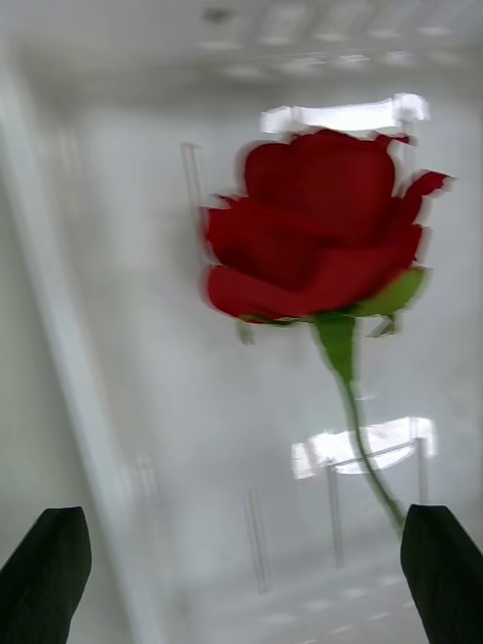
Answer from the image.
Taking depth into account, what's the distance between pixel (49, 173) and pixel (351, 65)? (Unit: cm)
14.9 centimeters.

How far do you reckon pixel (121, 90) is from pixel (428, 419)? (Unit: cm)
24.1 centimeters.

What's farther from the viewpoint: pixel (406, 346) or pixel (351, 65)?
Pixel (406, 346).

